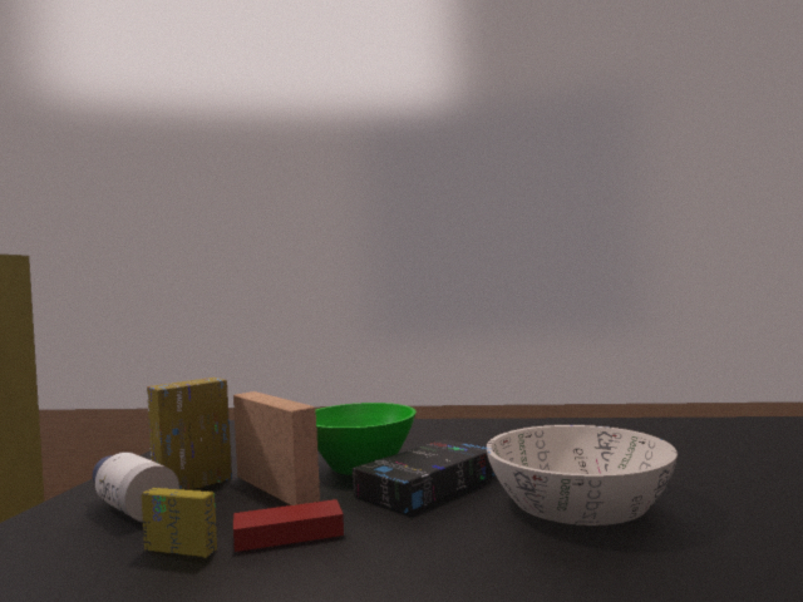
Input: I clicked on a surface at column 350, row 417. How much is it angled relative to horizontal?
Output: 66°
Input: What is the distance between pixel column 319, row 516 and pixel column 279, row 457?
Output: 3.8 inches
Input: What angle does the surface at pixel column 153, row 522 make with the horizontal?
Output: 90°
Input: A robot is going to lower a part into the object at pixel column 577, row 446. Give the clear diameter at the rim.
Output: 5.6 inches
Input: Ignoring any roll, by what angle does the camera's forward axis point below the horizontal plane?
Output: 2°
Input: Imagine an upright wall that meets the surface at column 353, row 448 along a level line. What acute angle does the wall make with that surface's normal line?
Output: 63°
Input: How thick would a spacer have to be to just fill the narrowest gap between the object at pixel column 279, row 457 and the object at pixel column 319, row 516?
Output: 1.4 inches
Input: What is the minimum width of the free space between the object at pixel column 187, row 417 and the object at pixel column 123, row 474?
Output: 0.3 inches
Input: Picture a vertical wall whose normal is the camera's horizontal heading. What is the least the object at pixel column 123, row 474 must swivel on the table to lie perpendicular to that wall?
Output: 46°
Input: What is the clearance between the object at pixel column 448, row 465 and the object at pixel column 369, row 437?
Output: 0.6 inches
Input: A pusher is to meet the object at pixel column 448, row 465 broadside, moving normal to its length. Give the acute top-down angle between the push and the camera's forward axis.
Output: 44°
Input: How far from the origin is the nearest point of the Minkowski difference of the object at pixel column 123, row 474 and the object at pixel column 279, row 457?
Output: 2.9 inches
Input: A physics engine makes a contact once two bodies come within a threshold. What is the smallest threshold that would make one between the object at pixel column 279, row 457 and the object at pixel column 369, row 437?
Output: 1.1 inches
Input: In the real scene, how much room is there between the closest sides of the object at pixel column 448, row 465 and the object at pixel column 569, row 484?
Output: 0.8 inches
